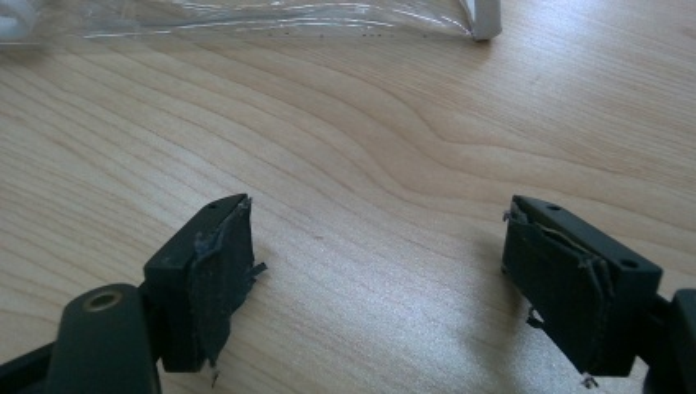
The z-distance from the camera to the spot at pixel (312, 245) is 5.0 inches.
The distance between the lens and the spot at pixel (32, 122) is 5.9 inches.
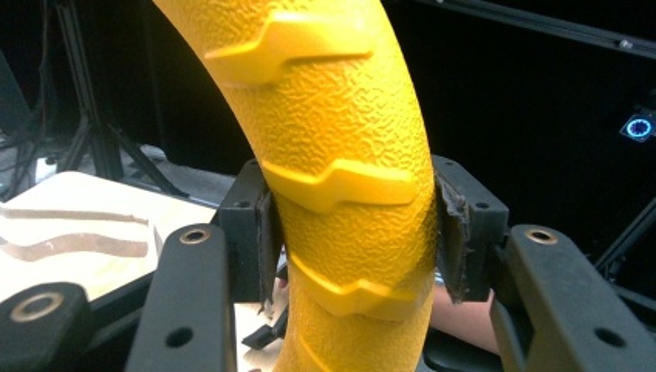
The z-distance from the camera to the spot at pixel (503, 157) is 47.9 inches.
The distance between the lens and the spot at pixel (486, 341) is 17.3 inches.
